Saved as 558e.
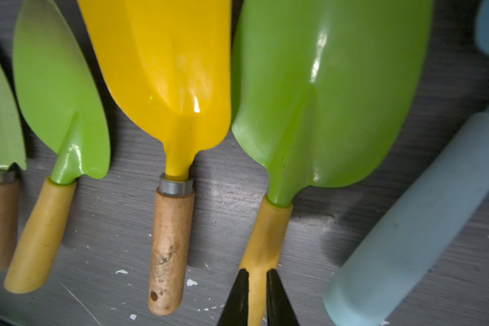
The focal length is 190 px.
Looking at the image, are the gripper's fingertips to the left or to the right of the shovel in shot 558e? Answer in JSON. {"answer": "right"}
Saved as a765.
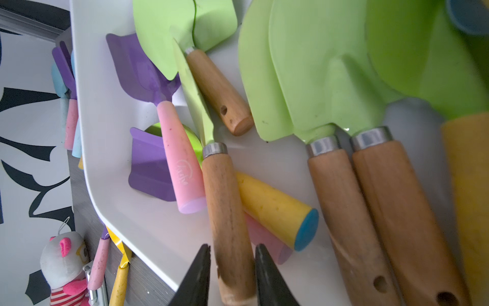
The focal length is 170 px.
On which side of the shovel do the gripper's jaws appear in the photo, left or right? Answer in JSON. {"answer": "left"}
